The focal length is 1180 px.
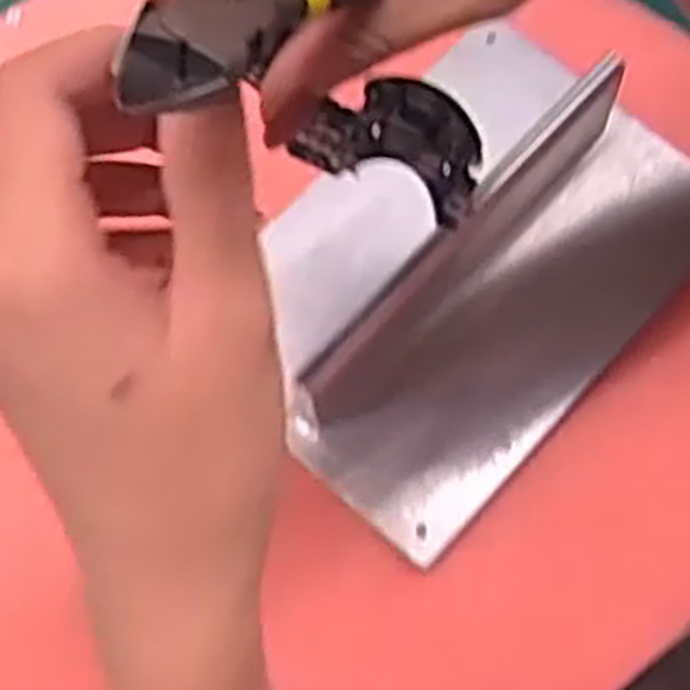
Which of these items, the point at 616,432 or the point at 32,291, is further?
the point at 616,432

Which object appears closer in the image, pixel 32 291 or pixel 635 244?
pixel 32 291

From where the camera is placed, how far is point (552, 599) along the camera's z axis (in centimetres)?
46.4

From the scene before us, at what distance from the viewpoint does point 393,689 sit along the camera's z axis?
0.45 m

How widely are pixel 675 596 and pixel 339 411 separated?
15.0cm

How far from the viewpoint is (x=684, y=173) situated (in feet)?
1.59

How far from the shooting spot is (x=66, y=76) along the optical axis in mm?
250

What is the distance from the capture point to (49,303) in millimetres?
238

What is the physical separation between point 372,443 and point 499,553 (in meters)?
0.07

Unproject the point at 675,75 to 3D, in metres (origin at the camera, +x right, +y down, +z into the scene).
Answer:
(0.141, -0.115, 0.497)

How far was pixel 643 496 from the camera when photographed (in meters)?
0.47

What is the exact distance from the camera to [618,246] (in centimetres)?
47.6

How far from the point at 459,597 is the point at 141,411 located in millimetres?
253

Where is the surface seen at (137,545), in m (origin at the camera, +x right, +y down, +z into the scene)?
(-0.044, 0.043, 0.254)

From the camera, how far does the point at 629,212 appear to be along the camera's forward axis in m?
0.48

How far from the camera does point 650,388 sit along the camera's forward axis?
1.535ft

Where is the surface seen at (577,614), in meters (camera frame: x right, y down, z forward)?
(0.091, 0.106, 0.461)

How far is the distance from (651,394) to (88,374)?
287 mm

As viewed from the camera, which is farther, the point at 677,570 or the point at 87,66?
the point at 677,570

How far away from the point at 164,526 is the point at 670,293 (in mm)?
280

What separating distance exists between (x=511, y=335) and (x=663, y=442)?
75mm
